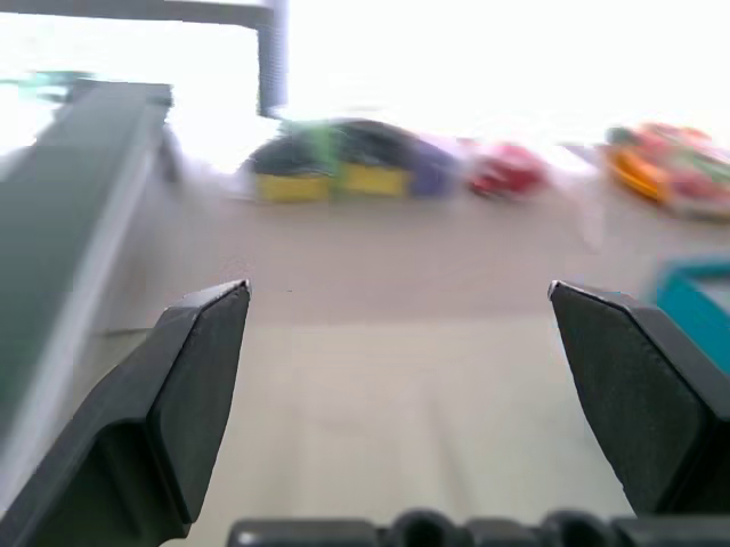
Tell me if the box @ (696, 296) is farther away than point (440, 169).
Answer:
No
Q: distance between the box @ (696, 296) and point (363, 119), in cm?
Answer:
They're about 33.5 centimetres apart.
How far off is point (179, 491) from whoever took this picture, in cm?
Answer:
Roughly 6.5 centimetres.
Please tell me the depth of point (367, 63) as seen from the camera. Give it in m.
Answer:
Depth: 0.765 metres.
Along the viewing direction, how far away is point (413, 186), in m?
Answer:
0.476 metres.
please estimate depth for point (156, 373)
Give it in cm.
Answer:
Depth: 6.5 centimetres.
